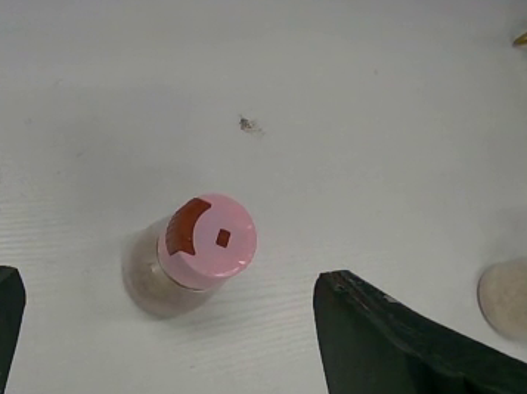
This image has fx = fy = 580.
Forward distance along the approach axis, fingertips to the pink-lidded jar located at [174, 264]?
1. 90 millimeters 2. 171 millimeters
1
